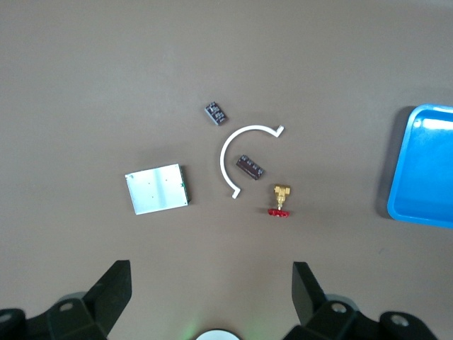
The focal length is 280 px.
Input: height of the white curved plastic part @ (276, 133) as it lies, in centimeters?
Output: 2.1 cm
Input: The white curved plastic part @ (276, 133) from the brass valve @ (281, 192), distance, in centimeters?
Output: 13.5 cm
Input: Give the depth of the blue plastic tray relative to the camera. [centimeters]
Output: 63.5 cm
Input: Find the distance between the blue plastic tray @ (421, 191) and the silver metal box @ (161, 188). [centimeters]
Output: 60.6 cm
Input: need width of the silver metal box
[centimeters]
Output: 13.2 cm
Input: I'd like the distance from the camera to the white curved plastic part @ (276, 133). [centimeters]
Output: 61.6 cm
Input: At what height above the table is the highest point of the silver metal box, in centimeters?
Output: 3.4 cm
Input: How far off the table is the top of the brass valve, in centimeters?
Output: 2.6 cm
